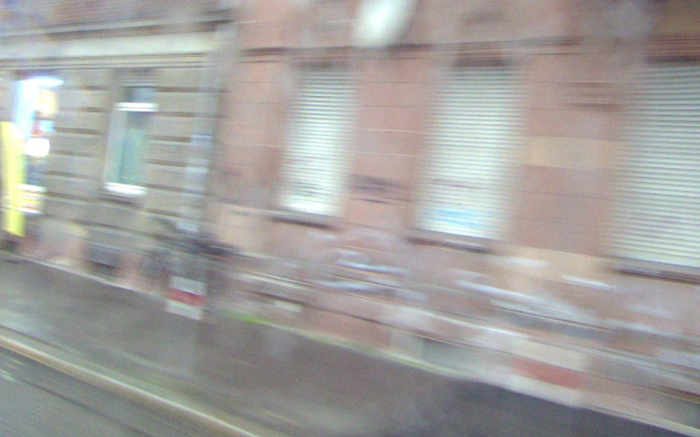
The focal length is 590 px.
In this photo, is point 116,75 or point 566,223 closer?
point 566,223

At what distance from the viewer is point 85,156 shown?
9.89 m

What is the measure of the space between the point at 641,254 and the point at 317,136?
4.15 m

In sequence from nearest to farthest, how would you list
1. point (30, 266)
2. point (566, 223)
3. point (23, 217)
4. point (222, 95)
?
point (566, 223) < point (222, 95) < point (30, 266) < point (23, 217)

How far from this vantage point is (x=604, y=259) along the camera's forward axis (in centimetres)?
575

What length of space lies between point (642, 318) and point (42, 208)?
9.44m

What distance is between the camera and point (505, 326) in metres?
6.09

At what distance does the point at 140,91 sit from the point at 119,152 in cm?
107

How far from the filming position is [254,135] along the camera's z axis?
8.08 m

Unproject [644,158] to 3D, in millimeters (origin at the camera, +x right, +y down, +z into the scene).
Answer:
(2931, -574, 5888)

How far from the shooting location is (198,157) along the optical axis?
27.2ft

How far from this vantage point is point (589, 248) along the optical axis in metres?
5.81

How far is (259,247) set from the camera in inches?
312

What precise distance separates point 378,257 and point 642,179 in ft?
9.53

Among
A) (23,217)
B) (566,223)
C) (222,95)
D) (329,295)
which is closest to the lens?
(566,223)

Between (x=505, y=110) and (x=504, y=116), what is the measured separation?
6 centimetres

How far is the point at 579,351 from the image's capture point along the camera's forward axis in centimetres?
572

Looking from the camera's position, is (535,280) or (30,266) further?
(30,266)

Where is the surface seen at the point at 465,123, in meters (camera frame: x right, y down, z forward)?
(1.35, -1.06, 6.86)

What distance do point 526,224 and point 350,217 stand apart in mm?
2119

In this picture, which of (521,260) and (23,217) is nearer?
(521,260)

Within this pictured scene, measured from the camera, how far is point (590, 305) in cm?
575

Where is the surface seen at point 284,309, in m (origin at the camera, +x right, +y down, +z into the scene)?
(-0.83, 1.12, 7.52)
